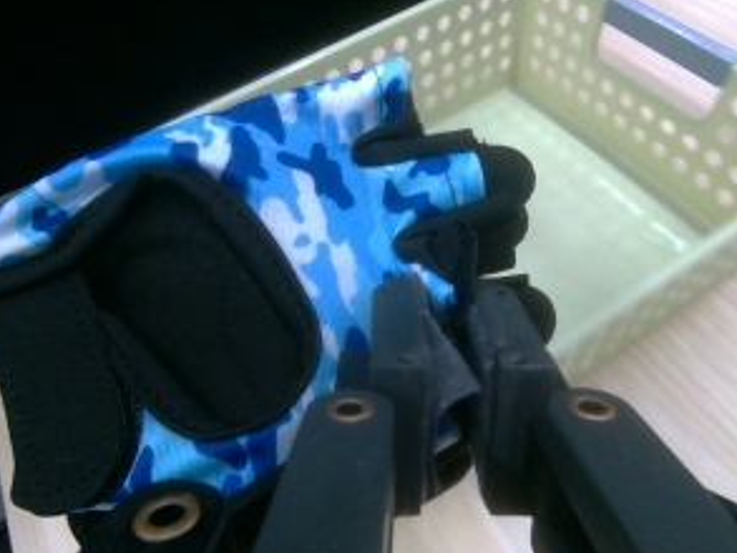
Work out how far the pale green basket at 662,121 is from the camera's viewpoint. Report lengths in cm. 29.6
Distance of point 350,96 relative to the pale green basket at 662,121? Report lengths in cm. 26.3
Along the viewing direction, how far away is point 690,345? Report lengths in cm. 25.8
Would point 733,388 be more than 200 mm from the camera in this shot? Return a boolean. True
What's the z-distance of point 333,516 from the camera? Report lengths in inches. 2.0
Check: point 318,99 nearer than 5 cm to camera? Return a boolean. False
